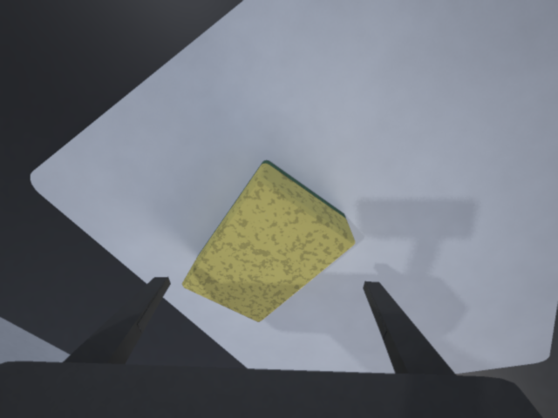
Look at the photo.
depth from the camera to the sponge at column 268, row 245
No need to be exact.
12 cm
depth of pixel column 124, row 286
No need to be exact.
21 cm
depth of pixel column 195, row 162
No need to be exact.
13 cm
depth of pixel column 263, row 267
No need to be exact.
13 cm
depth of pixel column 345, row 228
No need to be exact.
12 cm
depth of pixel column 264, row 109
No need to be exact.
12 cm
